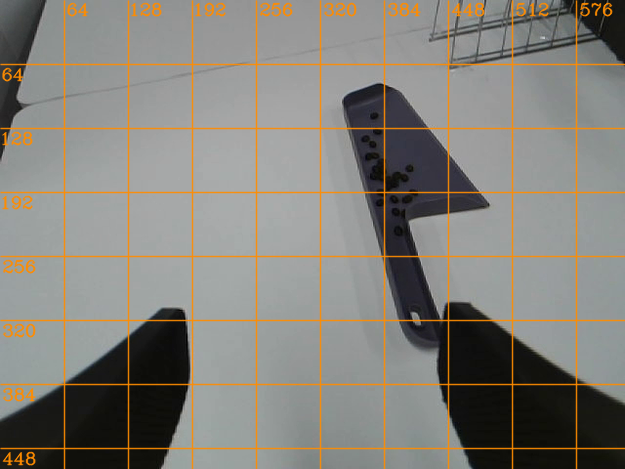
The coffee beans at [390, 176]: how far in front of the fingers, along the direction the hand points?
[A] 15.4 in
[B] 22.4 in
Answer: A
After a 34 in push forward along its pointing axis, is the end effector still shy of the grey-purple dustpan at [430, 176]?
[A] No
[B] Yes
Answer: A
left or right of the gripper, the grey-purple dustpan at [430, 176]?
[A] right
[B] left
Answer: A
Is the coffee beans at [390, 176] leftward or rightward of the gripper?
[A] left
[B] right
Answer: B
